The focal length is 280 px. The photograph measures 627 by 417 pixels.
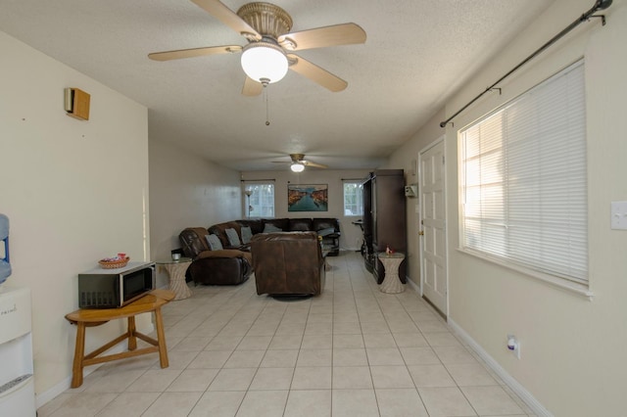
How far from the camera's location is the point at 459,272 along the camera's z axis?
2.81 m

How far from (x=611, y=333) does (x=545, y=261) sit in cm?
51

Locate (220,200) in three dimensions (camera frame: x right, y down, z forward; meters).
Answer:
(-2.27, -0.20, 6.95)

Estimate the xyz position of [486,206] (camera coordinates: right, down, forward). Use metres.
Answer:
(1.44, -0.02, 2.37)

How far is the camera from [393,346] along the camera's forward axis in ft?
8.64

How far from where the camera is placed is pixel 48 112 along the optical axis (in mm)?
1999

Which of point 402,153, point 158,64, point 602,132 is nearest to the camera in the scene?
point 602,132

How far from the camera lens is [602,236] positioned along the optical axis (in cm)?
130

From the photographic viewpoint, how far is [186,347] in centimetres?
271

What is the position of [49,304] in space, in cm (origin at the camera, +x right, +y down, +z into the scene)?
(-185, 67, 199)

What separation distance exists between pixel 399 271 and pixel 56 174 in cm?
441

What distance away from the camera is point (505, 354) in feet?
6.73

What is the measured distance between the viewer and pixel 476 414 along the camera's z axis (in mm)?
1736

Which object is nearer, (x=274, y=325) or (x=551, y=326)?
(x=551, y=326)

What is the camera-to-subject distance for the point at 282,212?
8.52 meters

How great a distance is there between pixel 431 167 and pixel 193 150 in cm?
413

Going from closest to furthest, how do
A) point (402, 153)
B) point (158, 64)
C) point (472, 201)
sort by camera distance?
point (158, 64) < point (472, 201) < point (402, 153)

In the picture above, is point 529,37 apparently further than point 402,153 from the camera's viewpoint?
No

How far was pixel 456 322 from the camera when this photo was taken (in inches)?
114

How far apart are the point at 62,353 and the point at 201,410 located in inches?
45.8

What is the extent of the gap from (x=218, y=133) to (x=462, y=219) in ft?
11.1

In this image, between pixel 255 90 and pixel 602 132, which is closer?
pixel 602 132

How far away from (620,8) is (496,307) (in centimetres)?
187
